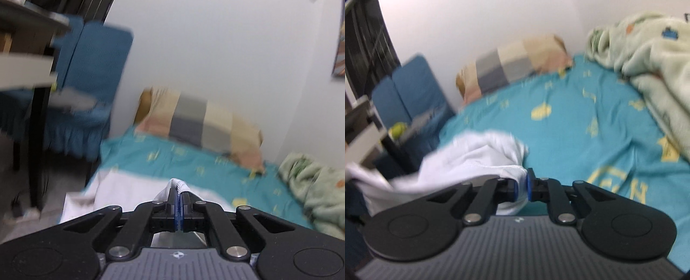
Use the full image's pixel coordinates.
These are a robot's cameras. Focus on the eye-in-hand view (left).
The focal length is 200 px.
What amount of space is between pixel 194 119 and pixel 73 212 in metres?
0.867

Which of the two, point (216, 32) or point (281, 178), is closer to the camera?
point (281, 178)

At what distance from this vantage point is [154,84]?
132.1 cm

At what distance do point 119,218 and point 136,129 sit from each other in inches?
36.18

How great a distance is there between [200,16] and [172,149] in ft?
3.178

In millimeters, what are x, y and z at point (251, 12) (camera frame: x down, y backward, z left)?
(-939, -1183, -568)

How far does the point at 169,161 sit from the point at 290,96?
119.8 cm

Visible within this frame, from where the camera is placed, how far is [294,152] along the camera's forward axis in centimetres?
129.3

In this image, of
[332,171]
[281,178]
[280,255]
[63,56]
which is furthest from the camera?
[63,56]

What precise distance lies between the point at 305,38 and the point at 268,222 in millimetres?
1773

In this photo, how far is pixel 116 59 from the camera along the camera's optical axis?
4.047 feet

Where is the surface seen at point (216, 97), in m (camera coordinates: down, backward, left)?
(-0.295, -1.353, -0.300)

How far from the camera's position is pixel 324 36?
1.113 meters

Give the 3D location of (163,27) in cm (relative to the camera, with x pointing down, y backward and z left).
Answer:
(-75.6, -121.8, 6.2)

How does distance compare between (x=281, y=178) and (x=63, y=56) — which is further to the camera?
(x=63, y=56)

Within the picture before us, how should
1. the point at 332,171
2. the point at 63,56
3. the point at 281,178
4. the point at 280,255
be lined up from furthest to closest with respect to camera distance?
the point at 63,56, the point at 281,178, the point at 332,171, the point at 280,255

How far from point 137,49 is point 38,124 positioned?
0.871 m

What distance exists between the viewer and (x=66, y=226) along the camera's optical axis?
7.1 centimetres

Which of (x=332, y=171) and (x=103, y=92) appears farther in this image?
(x=103, y=92)

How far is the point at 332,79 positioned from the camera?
102.0 centimetres

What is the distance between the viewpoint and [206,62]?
128.8 cm

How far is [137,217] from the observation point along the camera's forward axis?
0.287 ft

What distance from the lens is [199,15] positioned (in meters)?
1.193
